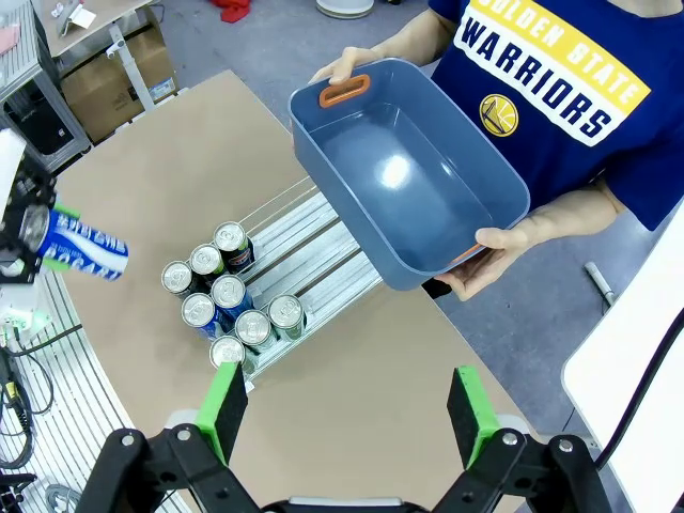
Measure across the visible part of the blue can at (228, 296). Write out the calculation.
Physical span ≈ 4.9 cm
Opposite edges: (217, 305), (244, 286)
Span in the image = √((244 - 217)² + (305 - 286)²) = 33 px
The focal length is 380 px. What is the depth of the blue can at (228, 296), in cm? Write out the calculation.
Depth = focal length × physical span / span in the image = 380 × 4.9 / 33 = 56.4 cm
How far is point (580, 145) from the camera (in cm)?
45.1
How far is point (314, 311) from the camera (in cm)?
68.7
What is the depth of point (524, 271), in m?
1.755
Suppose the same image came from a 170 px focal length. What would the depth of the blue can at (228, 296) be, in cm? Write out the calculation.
Depth = focal length × physical span / span in the image = 170 × 4.9 / 33 = 25.2 cm
